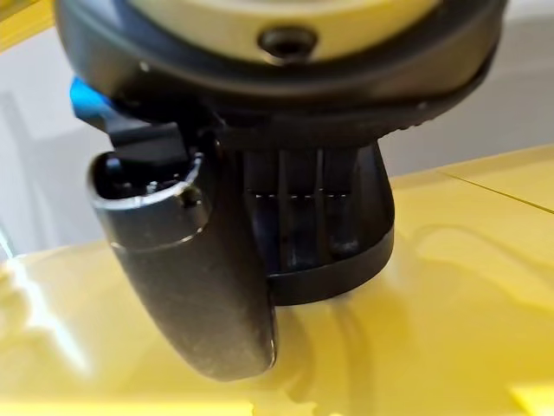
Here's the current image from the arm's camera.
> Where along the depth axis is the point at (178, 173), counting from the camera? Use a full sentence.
The range from the camera to the point at (178, 173) is 6.3 cm.
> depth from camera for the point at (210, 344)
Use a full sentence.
The camera is separated from the point at (210, 344) by 7.8 cm.
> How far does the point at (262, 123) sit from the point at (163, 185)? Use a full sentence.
The direct distance between the point at (163, 185) and the point at (262, 123) works out to 2.8 cm.
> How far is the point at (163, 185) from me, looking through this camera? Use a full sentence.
The camera's distance to the point at (163, 185) comes out to 6.2 cm.
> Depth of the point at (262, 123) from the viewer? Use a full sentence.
Relative to the camera, the point at (262, 123) sits at a depth of 6.2 cm.
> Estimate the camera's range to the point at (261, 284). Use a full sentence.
Relative to the camera, the point at (261, 284) sits at a depth of 8.1 cm.
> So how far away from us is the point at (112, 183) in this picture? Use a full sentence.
The distance between the lens and the point at (112, 183) is 6.4 cm.
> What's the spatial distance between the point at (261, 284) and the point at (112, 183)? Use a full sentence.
Measured point to point, the point at (261, 284) and the point at (112, 183) are 4.9 cm apart.
